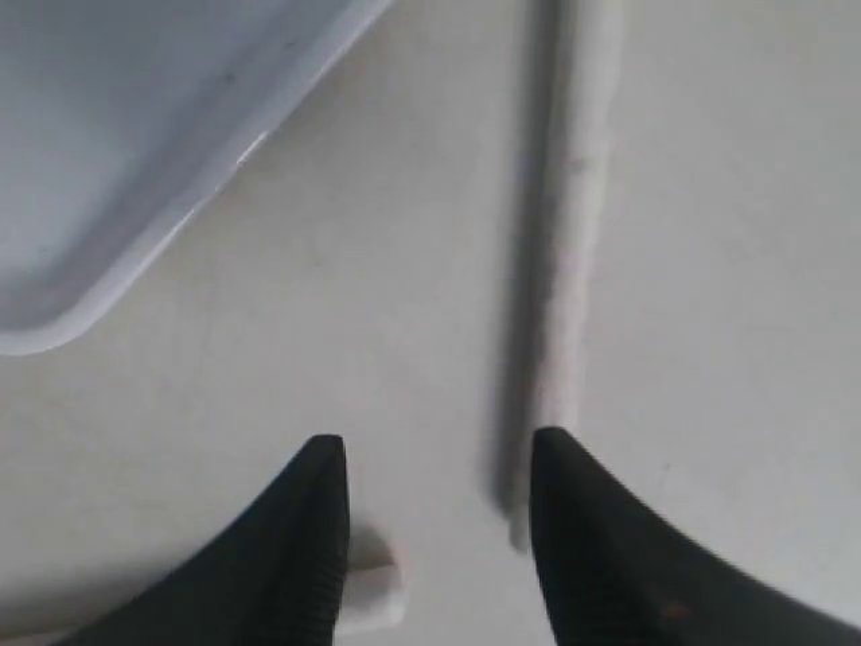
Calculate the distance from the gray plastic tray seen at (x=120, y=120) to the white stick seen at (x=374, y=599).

5.6 inches

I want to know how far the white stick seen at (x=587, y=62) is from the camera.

6.4 inches

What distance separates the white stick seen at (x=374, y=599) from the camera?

7.1 inches

